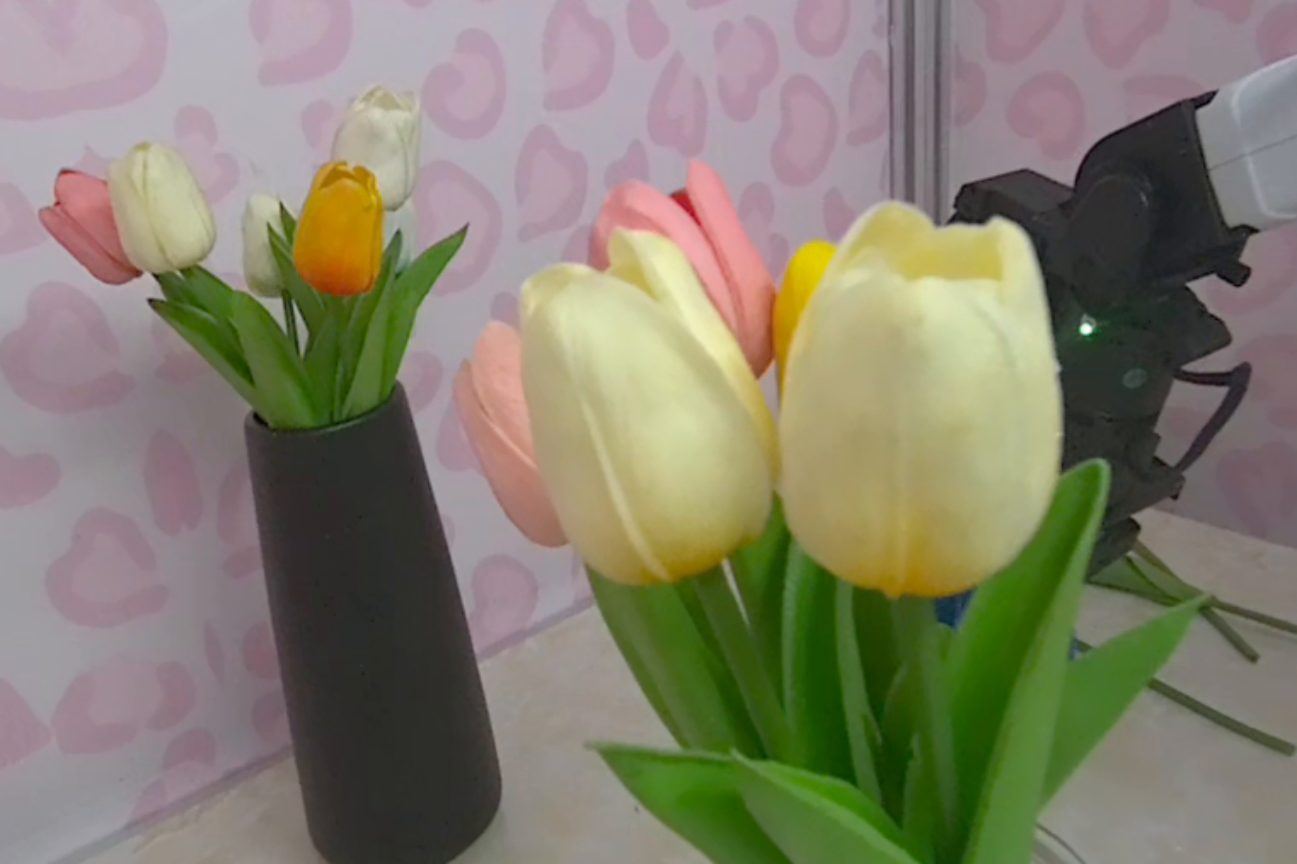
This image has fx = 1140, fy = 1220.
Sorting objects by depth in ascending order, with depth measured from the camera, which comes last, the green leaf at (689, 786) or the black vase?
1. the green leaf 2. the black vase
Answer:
2
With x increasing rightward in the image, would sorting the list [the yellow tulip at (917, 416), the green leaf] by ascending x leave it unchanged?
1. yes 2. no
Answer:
2
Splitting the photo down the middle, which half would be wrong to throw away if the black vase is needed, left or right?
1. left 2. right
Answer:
1
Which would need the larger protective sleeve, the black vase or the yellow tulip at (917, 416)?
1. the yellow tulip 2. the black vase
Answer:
2
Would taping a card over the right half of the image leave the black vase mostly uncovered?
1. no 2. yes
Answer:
2
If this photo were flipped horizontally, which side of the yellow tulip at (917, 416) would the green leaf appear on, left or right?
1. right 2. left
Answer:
1
